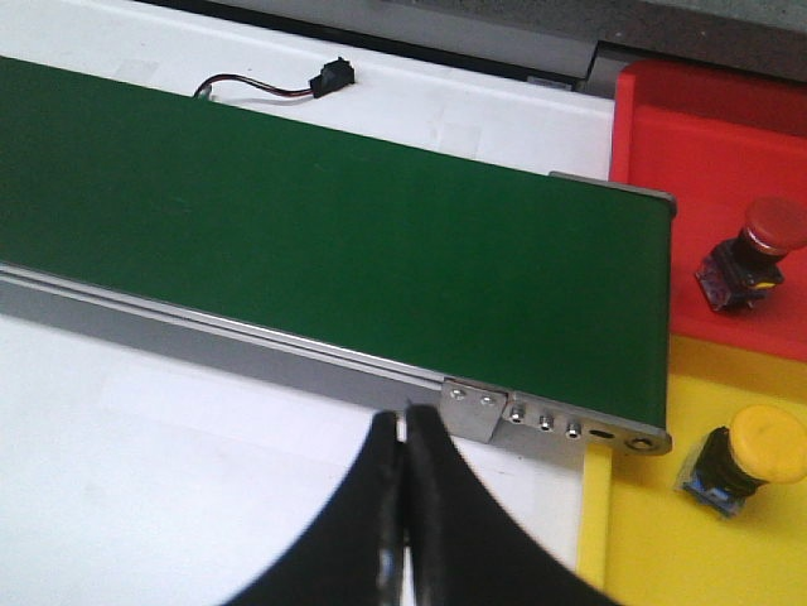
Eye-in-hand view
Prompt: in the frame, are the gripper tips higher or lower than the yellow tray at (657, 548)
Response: higher

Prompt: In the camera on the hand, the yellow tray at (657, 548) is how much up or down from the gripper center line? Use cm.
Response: down by 18

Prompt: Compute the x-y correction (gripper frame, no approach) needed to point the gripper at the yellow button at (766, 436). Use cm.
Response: right by 17, down by 10

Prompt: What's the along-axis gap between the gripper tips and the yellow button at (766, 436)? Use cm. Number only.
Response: 16

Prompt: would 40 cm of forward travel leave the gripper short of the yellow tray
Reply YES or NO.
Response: NO

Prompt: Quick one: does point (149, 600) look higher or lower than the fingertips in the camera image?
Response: lower

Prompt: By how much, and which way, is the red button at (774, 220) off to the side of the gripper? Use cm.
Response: right by 21

